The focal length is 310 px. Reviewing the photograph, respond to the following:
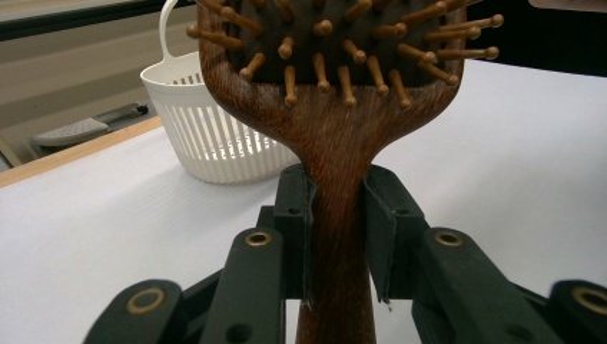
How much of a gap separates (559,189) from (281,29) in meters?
0.267

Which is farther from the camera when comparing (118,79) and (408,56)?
(118,79)

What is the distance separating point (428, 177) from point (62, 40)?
1.325 metres

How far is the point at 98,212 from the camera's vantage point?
278 mm

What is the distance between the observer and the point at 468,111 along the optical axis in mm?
362

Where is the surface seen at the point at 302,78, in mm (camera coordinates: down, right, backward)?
(-25, 0, -82)

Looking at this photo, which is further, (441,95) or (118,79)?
(118,79)

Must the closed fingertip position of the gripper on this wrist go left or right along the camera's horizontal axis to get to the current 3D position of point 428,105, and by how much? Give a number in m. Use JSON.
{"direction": "right", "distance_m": 0.024}

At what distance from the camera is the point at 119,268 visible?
0.223m

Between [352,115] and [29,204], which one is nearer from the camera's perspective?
[352,115]

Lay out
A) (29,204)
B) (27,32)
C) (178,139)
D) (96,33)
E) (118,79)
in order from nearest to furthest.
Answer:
(178,139) → (29,204) → (27,32) → (96,33) → (118,79)

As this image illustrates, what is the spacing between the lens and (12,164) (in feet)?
3.659

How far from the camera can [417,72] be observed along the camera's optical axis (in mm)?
83

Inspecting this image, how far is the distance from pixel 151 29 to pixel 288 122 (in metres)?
1.430

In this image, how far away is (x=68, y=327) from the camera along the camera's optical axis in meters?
0.190

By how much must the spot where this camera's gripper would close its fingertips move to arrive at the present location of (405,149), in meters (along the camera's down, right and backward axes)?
(-0.030, 0.092, -0.196)

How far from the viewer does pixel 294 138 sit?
8.5 cm

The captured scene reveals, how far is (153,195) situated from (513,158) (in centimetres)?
33.3

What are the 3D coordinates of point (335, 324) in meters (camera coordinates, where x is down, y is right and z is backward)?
(0.041, 0.008, -0.082)

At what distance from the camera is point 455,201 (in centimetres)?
24.4

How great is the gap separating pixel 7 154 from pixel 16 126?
0.336ft

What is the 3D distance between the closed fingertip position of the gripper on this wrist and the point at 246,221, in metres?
0.150

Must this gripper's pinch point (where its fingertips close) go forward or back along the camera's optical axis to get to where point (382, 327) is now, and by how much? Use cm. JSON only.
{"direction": "forward", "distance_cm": 5.7}

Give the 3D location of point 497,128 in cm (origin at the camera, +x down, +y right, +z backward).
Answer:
(-4.6, 20.4, -32.5)

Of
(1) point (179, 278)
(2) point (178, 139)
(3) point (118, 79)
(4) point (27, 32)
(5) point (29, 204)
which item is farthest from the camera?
(3) point (118, 79)

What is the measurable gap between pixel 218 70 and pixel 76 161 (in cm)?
36.7

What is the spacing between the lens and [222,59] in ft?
0.278
